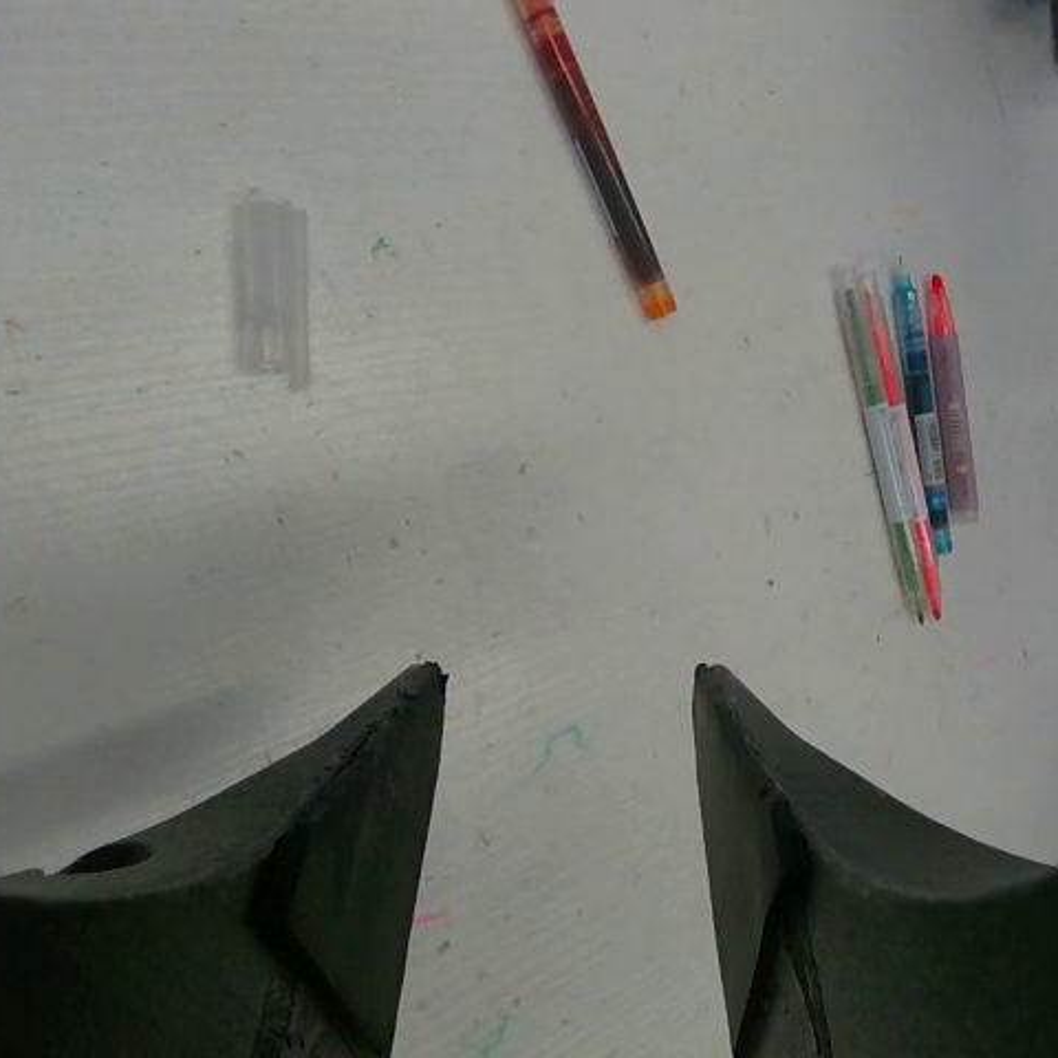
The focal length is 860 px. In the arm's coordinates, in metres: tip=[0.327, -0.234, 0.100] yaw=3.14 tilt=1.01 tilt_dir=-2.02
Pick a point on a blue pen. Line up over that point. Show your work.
Blue pen: pixel (907, 298)
Going straight down, the gripper lands at: (384, 637)
Offset right in the image ≈ 0.213 m
Offset up in the image ≈ 0.125 m
Image right, in the arm's axes = (cos(yaw), sin(yaw)) = (cos(3.14), sin(3.14)) = (-1.000, 0.002)
Image up, in the arm's axes = (-sin(yaw), cos(yaw)) = (-0.002, -1.000)
Move = offset right · image right + offset up · image up = 0.213 · (-1.000, 0.002) + 0.125 · (-0.002, -1.000) = (-0.213, -0.125) m
Goal = tip + move = (0.327, -0.234) + (-0.213, -0.125) = (0.114, -0.359) m
Length of the move = √((-0.213)² + (-0.125)²) = 0.247 m
Lined up before the move (within 0.02 m)? 0.247 ≥ 0.02, so no
